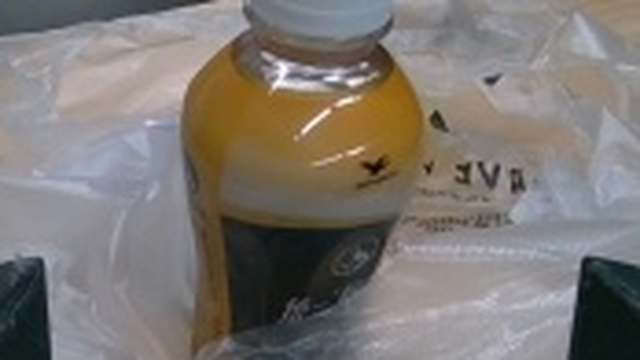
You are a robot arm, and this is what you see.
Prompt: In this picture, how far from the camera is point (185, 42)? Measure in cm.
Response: ~31.1 centimeters.

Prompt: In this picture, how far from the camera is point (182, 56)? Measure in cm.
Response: ~31.2 centimeters.

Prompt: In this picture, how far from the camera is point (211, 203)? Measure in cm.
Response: ~18.4 centimeters.

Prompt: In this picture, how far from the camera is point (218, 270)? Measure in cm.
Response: ~19.7 centimeters.

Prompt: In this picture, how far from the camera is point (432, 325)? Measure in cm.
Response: ~18.7 centimeters.

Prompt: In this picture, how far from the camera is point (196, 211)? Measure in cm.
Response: ~19.3 centimeters.

